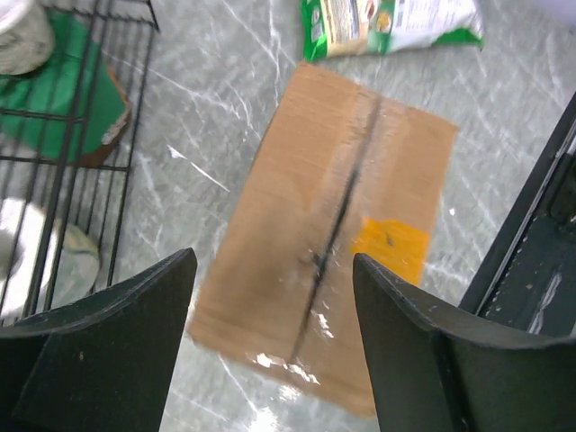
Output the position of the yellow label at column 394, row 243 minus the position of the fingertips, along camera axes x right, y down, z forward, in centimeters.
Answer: (9.1, 0.2, 13.0)
